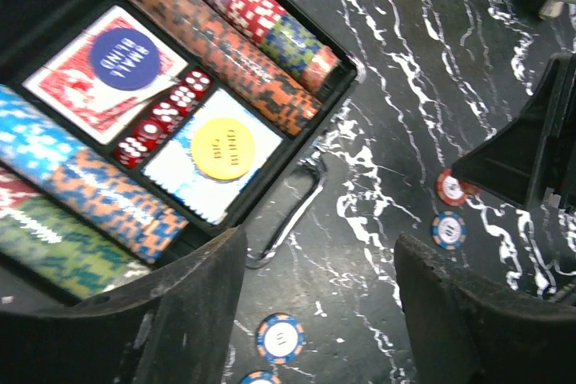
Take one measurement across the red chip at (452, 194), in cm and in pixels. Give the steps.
Physical size ≈ 3.9 cm
Edge pixels: (439, 175), (460, 205)
Size in the image = √((460 − 439)² + (205 − 175)²) = 37 px
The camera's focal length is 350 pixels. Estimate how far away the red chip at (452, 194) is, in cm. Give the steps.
Depth = focal length × physical size ÷ size in the image = 350 × 3.9 ÷ 37 = 36.9 cm
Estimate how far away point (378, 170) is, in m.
0.346
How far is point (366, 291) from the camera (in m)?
0.329
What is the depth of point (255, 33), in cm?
28.3
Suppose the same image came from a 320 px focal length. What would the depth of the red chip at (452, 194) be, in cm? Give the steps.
Depth = focal length × physical size ÷ size in the image = 320 × 3.9 ÷ 37 = 33.7 cm
